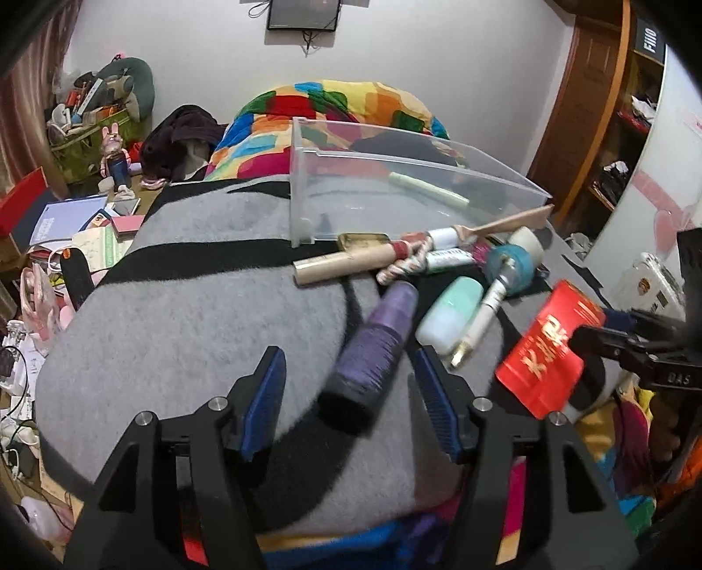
The spot at (423, 142) nearer to the lens than the spot at (472, 456)? Return a boolean.
Answer: False
Distance of the spot at (198, 372) from the lens, in millimetres? Roughly is fine.
Answer: 113 millimeters.
What's the camera depth reading for the spot at (324, 451), in millimetres? Roughly is fine.
Answer: 96 millimeters.
What's the range from the camera to the spot at (402, 175), in millimetres? Roughly is fine.
Answer: 182 millimeters.
Can you tell me which is farther away, the spot at (336, 353) or the spot at (202, 414)?
Answer: The spot at (336, 353).
For the log: distance between the spot at (202, 414) and the spot at (324, 451), in millimetres? Roughly is fine.
Answer: 55 millimeters.
